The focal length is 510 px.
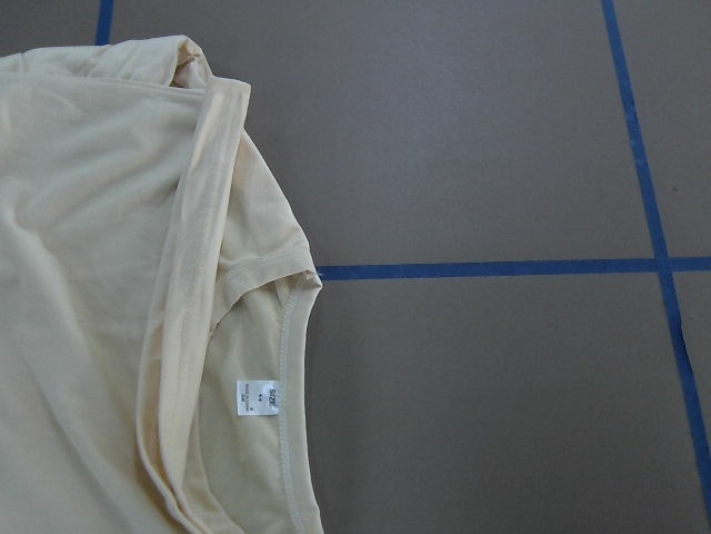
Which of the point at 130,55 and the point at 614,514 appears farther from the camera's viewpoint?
the point at 130,55

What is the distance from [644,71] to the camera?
403mm

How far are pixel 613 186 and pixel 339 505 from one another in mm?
288

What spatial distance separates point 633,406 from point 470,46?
0.285 meters

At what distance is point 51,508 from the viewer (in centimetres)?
28.9

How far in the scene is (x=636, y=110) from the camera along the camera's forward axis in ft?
1.286

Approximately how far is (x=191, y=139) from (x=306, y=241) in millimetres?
108

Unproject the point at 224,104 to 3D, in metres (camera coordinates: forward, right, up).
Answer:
(0.350, -0.090, 0.110)

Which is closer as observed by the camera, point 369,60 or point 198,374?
point 198,374

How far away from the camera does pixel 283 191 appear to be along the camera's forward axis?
1.178 ft

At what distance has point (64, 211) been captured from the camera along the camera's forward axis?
33.9cm

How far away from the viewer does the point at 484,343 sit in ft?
1.095

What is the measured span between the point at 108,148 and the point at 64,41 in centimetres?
10.4

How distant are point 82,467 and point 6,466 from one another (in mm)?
43

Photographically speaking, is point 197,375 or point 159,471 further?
point 197,375

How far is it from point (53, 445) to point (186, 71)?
0.261m

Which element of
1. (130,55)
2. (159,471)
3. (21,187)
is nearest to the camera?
(159,471)

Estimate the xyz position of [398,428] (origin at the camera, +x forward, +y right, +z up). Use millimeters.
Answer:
(316, 25, -100)

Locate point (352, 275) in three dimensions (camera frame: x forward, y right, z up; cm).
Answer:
(34.3, -0.3, -0.7)

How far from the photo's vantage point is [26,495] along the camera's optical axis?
290 millimetres

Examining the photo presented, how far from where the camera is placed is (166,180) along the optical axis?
34.8 centimetres

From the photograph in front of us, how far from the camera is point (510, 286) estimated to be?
34.6 cm

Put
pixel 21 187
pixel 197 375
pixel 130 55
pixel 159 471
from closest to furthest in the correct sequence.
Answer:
pixel 159 471, pixel 197 375, pixel 21 187, pixel 130 55
